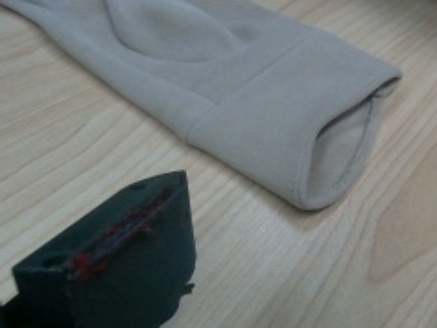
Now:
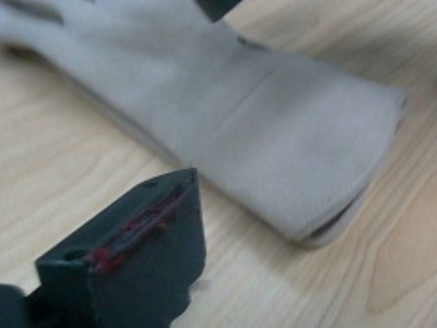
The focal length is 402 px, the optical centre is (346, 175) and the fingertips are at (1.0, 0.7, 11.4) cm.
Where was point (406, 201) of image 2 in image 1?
[409, 169]
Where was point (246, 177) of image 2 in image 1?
[243, 149]
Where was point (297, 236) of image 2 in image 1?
[297, 201]
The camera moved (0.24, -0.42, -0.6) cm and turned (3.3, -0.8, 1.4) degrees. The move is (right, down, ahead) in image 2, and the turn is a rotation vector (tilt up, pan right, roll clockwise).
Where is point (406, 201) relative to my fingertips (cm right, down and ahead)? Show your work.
In image 1: (409, 169)
Lens distortion: small
Without the rotation = (409, 169) rotated by (-3.3, 0.8, -1.4) degrees = (415, 191)
Shift in y = 191 - 201 = -10 px
Pixels from centre = 191 - 175 = 16 px
Depth = (focal length × move down - pixels from centre × move ahead) / shift = (402 × (-0.42) - 16 × (-0.6)) / (-10) = (-168.84 - (-9.6)) / (-10) = -159.24 / (-10) = 15.9 cm
Right of the camera = (x - centre x) × depth / focal length = (406 - 346) × 15.9 / 402 = 2.4 cm
Down from the camera = (y - centre y) × depth / focal length = (201 - 175) × 15.9 / 402 = 1.0 cm
From the fingertips = (right, down, depth) - fingertips = (2.4, 1.0, 15.9) - (1.0, 0.7, 11.4) = (1.4, 0.3, 4.5) cm
Between the fingers? no
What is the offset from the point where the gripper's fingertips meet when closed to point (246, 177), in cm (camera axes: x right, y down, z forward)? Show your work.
In image 1: (243, 149)
Lens distortion: small, but there's too little parallax to triangulate reliably
Depth by eye ≈ 15.8 cm
Right of the camera = (x - centre x) × depth / focal length = (246 - 346) × 15.8 / 402 = -3.9 cm
Down from the camera = (y - centre y) × depth / focal length = (177 - 175) × 15.8 / 402 = 0.1 cm
From the fingertips = (right, down, depth) - fingertips = (-3.9, 0.1, 15.8) - (1.0, 0.7, 11.4) = (-4.9, -0.6, 4.4) cm
Between the fingers? no
